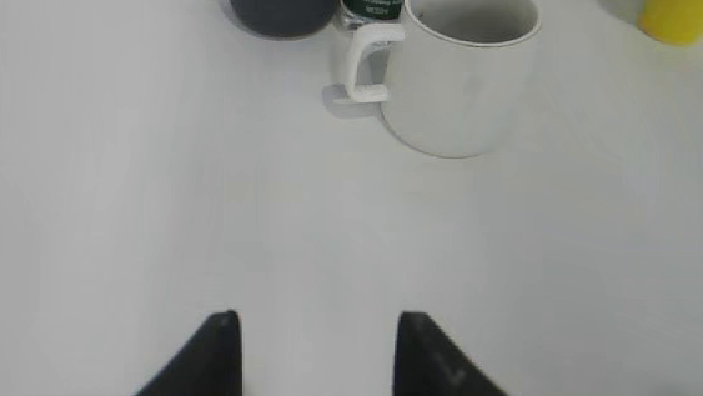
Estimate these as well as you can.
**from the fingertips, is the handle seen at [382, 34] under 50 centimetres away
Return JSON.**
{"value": true}

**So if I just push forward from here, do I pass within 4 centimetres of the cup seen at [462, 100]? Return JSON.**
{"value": false}

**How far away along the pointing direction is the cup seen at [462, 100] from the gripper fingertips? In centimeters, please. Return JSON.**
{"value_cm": 26.3}

